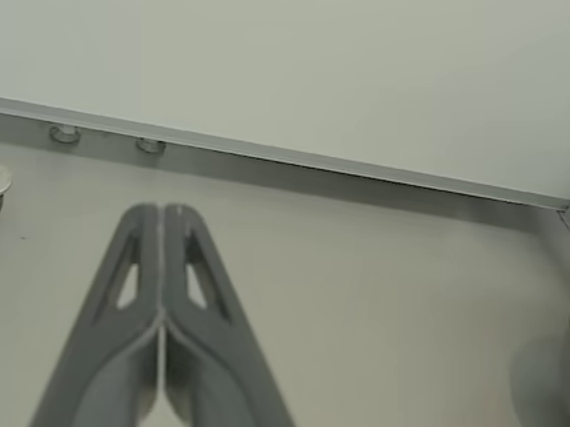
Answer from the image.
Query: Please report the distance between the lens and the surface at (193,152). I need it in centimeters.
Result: Around 85.0 centimeters.
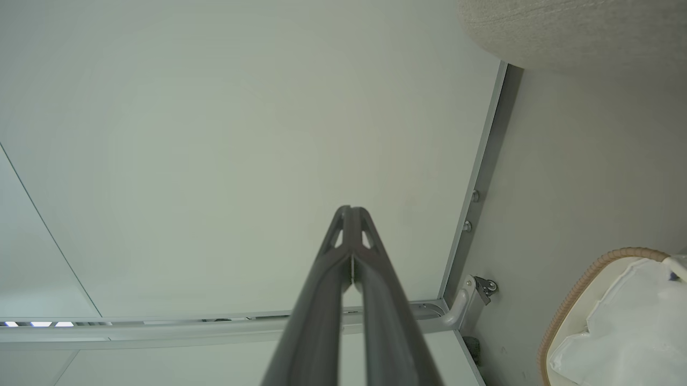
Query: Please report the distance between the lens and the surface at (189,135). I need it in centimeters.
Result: Around 60.5 centimeters.
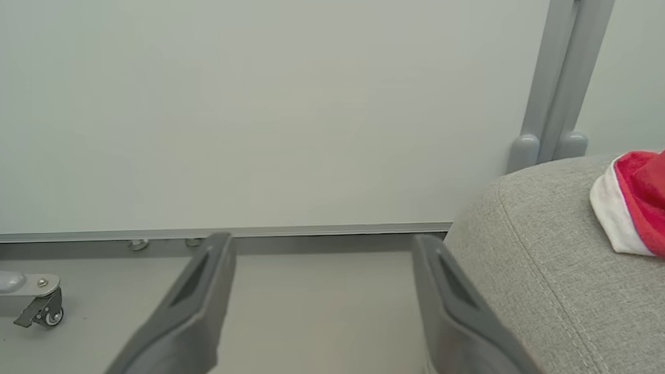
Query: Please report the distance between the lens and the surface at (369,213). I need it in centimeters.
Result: Around 74.8 centimeters.
